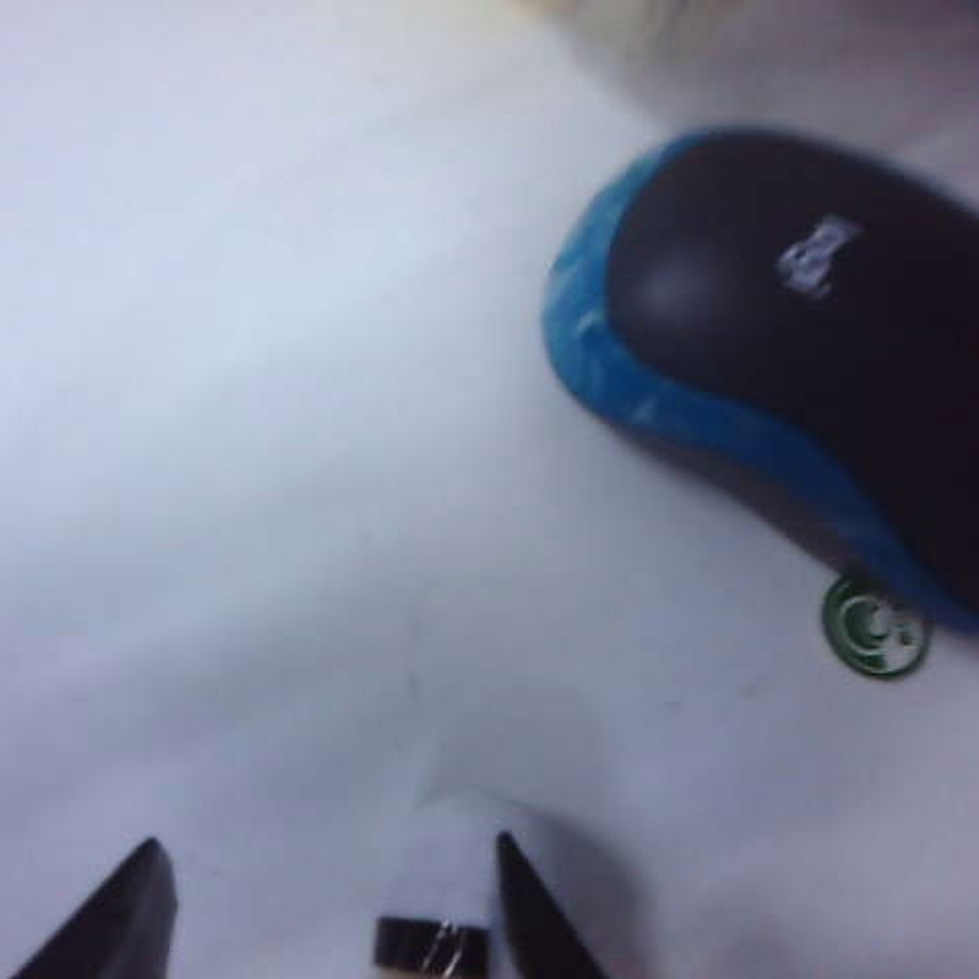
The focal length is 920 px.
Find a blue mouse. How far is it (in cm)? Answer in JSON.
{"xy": [769, 300], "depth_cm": 12.6}
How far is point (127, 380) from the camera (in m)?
0.160
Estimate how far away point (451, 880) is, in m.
0.143
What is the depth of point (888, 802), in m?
0.146
